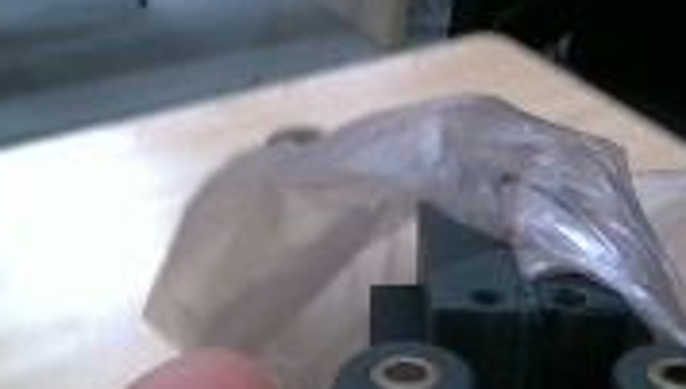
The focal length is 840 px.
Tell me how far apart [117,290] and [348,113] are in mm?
237

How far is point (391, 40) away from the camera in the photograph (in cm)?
223.5

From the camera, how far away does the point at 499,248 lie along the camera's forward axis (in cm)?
9.7

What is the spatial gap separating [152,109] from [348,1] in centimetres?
72.4

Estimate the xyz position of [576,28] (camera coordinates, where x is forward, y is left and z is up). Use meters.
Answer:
(1.461, -0.418, 0.296)

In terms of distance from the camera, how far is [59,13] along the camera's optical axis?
227.9 cm

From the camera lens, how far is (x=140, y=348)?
41.7cm

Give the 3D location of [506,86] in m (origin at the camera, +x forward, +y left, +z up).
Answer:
(0.673, -0.134, 0.088)

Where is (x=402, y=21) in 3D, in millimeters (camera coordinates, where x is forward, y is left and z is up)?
(2210, -163, 459)

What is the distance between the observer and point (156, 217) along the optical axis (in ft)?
1.656

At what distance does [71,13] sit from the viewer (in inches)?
89.96

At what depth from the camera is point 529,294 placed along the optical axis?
84 mm

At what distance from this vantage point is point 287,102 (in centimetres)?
63.0

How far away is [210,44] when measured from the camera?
2.185 meters
